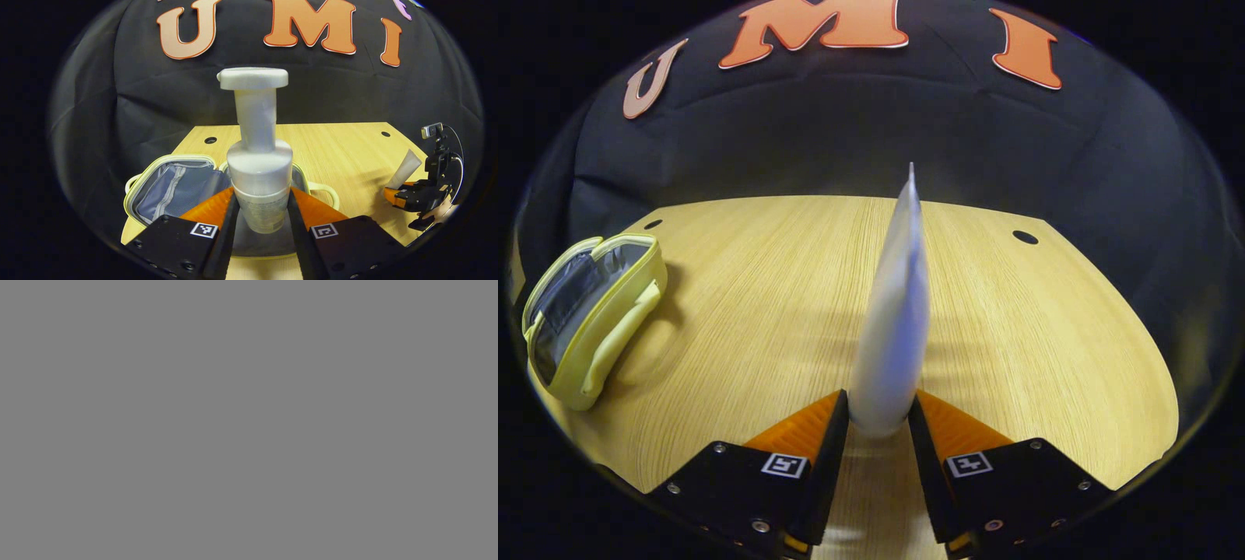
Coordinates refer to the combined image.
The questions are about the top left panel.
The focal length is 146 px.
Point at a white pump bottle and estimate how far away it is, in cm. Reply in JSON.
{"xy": [257, 162], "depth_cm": 8.8}
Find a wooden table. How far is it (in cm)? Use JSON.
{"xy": [338, 153], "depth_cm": 49.5}
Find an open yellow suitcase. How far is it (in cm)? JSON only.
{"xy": [172, 185], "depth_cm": 32.2}
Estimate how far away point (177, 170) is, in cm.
38.2
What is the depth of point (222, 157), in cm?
50.8
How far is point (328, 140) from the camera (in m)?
0.57
